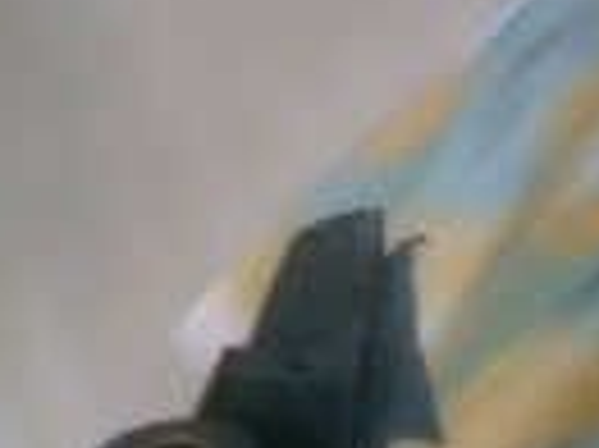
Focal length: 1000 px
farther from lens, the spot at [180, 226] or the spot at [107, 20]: The spot at [107, 20]
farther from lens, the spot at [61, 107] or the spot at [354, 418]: The spot at [61, 107]
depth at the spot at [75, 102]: 29 centimetres
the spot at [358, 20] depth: 29 centimetres
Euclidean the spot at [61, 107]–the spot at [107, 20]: 3 centimetres
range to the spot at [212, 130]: 28 centimetres
